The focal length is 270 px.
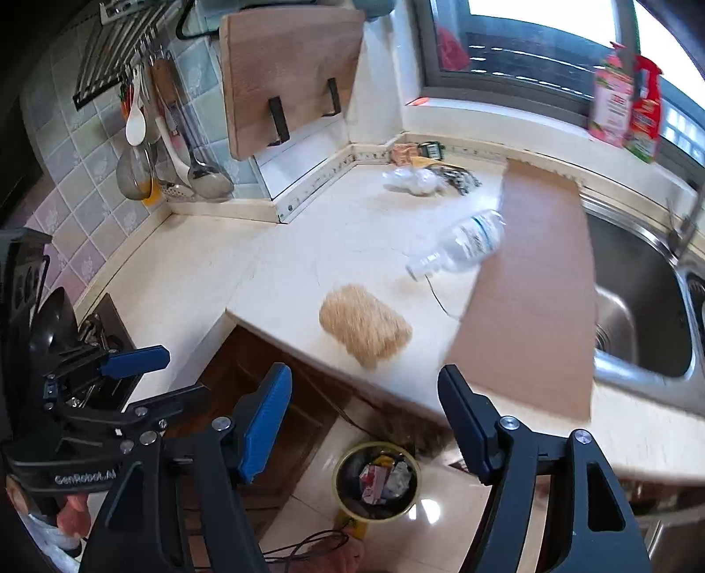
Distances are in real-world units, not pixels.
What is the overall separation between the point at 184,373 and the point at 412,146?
26.58 inches

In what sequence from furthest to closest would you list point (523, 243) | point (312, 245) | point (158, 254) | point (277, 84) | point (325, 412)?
point (325, 412) → point (158, 254) → point (312, 245) → point (523, 243) → point (277, 84)

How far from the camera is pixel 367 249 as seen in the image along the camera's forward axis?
1.420ft

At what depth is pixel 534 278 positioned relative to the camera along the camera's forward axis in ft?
1.120

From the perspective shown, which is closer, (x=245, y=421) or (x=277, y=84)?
(x=245, y=421)

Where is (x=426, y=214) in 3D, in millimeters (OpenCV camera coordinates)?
(118, -164, 467)

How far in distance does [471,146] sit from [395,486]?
3.380 ft

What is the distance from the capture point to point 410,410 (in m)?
0.288

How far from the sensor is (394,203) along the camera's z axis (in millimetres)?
500

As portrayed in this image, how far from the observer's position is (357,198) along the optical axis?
0.532 metres

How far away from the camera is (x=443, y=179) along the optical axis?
0.517m

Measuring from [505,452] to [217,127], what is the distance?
515 mm

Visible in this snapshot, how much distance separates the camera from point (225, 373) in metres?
0.409

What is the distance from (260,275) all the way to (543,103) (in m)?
0.796

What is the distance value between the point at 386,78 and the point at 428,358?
58.4 centimetres

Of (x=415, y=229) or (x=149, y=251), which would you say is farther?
(x=149, y=251)

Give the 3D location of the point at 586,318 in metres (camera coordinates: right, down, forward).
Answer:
(0.316, 0.018, 0.288)

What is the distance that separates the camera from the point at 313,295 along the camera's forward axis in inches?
15.49

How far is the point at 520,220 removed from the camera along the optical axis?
1.370 ft

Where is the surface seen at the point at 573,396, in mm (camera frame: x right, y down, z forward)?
(249, 107, 237)

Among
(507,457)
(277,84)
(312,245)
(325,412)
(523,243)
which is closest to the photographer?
(507,457)

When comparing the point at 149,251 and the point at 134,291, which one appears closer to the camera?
the point at 134,291

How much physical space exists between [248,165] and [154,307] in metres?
0.350
